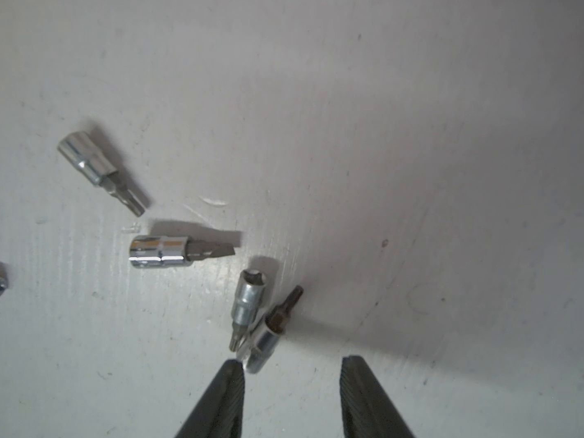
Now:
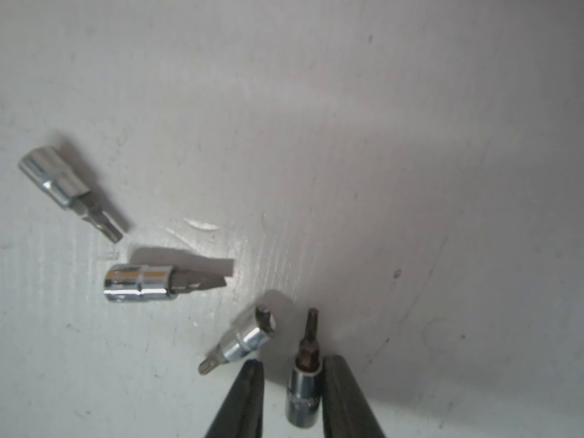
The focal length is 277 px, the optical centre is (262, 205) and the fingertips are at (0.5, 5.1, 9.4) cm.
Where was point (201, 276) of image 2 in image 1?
[213, 245]
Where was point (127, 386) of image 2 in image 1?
[146, 348]
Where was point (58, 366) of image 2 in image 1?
[84, 330]
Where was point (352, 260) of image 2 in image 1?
[345, 232]
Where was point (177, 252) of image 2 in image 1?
[192, 225]
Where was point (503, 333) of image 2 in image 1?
[479, 296]
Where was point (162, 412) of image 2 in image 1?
[176, 372]
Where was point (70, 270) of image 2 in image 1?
[97, 243]
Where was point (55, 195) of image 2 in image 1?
[88, 173]
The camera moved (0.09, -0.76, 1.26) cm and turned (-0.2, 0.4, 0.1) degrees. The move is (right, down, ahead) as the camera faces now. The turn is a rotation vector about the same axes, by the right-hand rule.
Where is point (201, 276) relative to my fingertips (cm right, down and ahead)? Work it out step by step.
In image 1: (213, 245)
Lens distortion: small
Without the rotation = (213, 245) rotated by (0.2, -0.4, -0.1) degrees = (211, 244)
Parallax in y = 244 - 276 = -32 px
Pixels from centre = 244 - 205 = 39 px
Depth = (focal length * move down - pixels from centre * move ahead) / parallax = (277 * (-0.76) - 39 * 1.26) / (-32) = (-210.52 - 49.14) / (-32) = -259.66 / (-32) = 8.1 cm
Right of the camera = (x - centre x) * depth / focal length = (201 - 262) * 8.1 / 277 = -1.8 cm
Down from the camera = (y - centre y) * depth / focal length = (276 - 205) * 8.1 / 277 = 2.1 cm
From the fingertips = (right, down, depth) - fingertips = (-1.8, 2.1, 8.1) - (0.5, 5.1, 9.4) = (-2.3, -3.0, -1.3) cm
Between the fingers? no
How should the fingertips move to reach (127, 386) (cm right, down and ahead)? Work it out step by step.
In image 1: (146, 348)
Lens distortion: small
Without the rotation = (146, 348) rotated by (0.2, -0.4, -0.1) degrees = (144, 347)
Parallax in y = 347 - 386 = -39 px
Pixels from centre = 347 - 205 = 142 px
Depth = (focal length * move down - pixels from centre * move ahead) / parallax = (277 * (-0.76) - 142 * 1.26) / (-39) = (-210.52 - 178.92) / (-39) = -389.44 / (-39) = 10.0 cm
Right of the camera ~ -4.9 cm
Down from the camera ~ 6.1 cm
From the fingertips = (right, down, depth) - fingertips = (-4.9, 6.1, 10.0) - (0.5, 5.1, 9.4) = (-5.4, 1.0, 0.6) cm
Between the fingers? no
